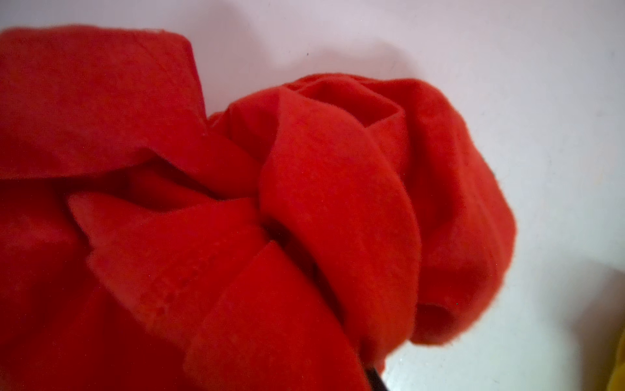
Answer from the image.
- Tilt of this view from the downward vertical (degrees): 2°
